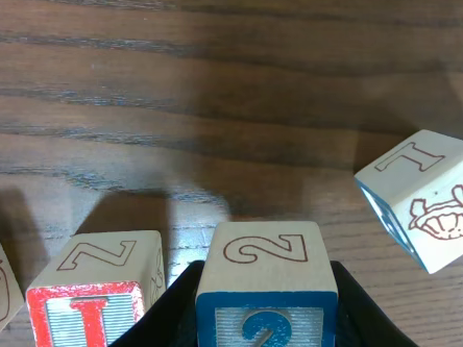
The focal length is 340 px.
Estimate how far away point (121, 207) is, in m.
0.115
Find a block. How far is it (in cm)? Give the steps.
Location: (266, 295)
Opposite edges: (199, 284), (336, 284)
Span in the image = 336 - 199 = 137 px
True span ≈ 2.9 cm
Distance from the camera = focal length · true span / span in the image = 340 · 2.9 / 137 = 7.2 cm
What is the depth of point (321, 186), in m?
0.122
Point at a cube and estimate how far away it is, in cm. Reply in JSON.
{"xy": [92, 293], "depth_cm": 8.9}
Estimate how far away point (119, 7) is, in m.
0.100
